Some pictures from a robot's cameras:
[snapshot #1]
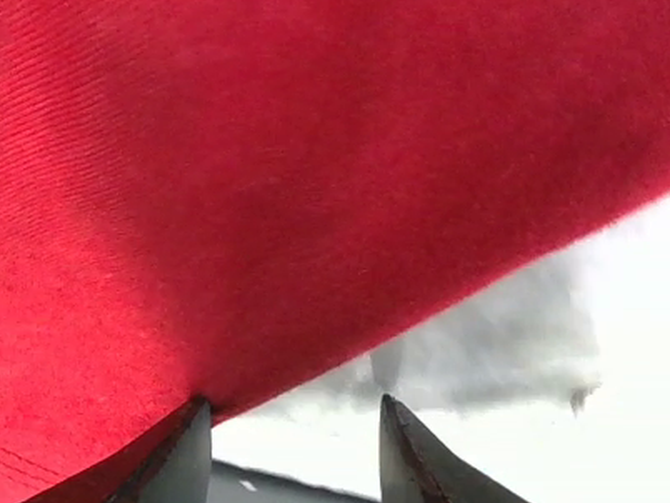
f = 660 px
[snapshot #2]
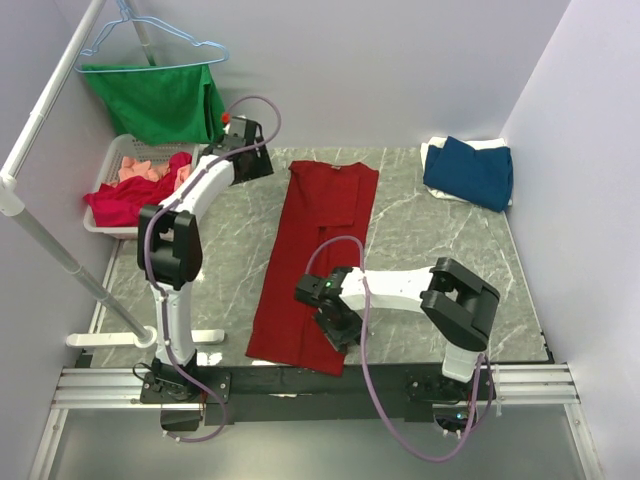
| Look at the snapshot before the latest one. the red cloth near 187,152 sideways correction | Left: 14 mm |
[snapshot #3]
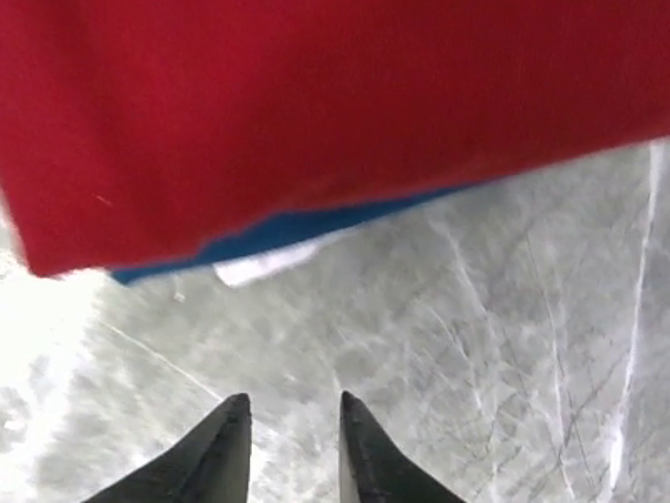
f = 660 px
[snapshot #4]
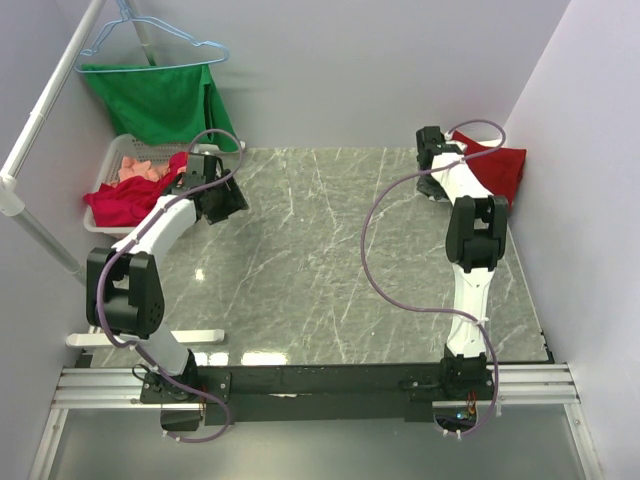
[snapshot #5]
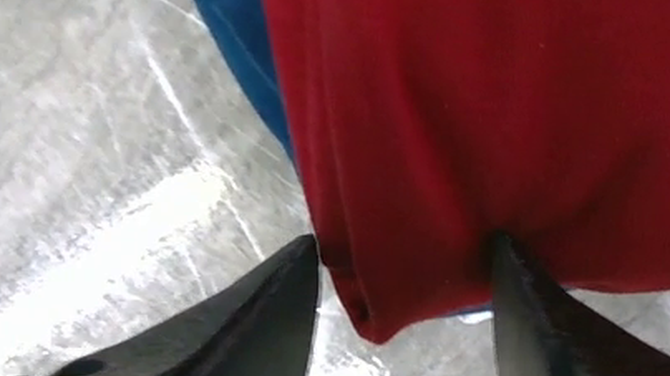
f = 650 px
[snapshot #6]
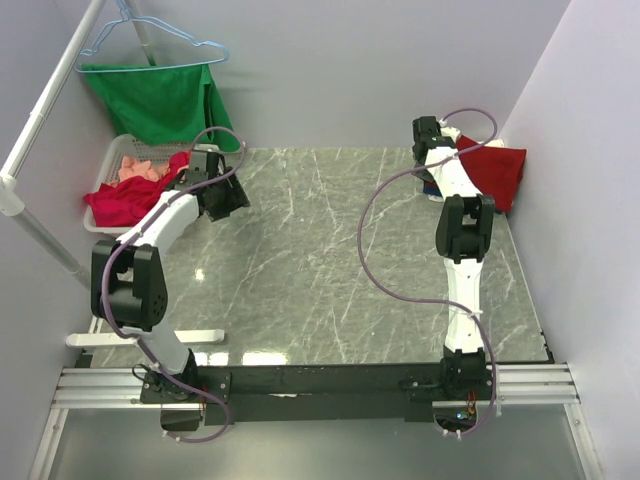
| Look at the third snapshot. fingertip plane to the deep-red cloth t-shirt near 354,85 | 19 mm |
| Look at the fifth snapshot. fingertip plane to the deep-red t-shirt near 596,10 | 20 mm |
